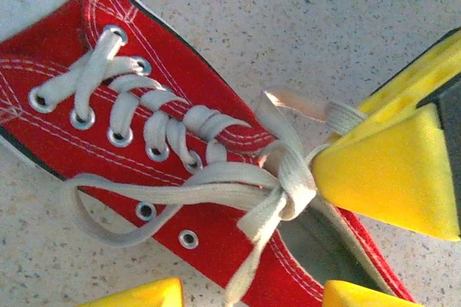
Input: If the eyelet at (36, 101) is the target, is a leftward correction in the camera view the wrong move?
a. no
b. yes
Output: a
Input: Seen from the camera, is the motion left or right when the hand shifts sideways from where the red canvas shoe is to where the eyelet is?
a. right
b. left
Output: b
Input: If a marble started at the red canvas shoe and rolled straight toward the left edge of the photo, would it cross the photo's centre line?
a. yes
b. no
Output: b
